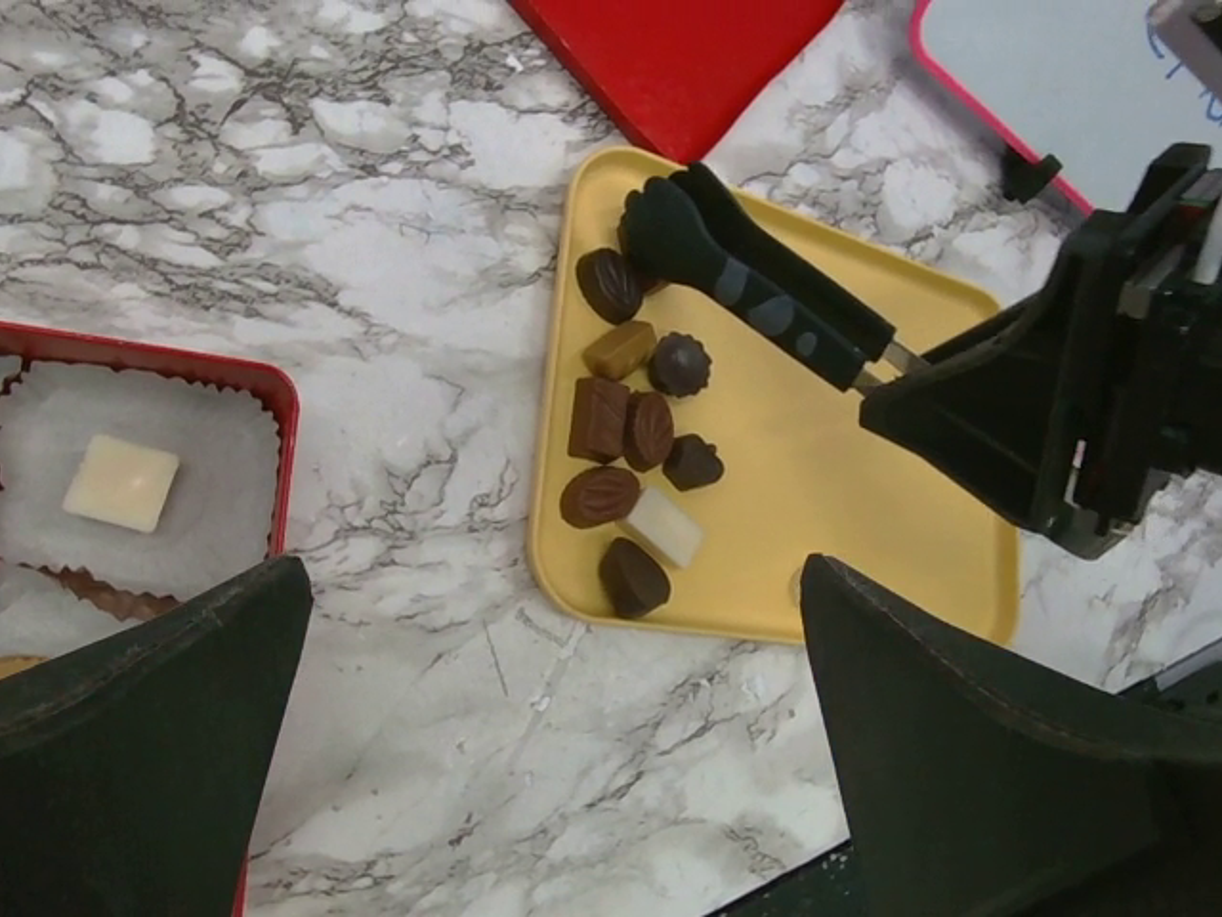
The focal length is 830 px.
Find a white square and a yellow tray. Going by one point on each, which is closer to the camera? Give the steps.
White square: pixel (126, 472), depth ≈ 26.7 cm
Yellow tray: pixel (823, 491), depth ≈ 43.1 cm
Depths: 26.7 < 43.1
Closer: white square
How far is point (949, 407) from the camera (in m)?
0.28
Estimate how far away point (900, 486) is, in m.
0.46
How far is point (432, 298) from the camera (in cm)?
34.7
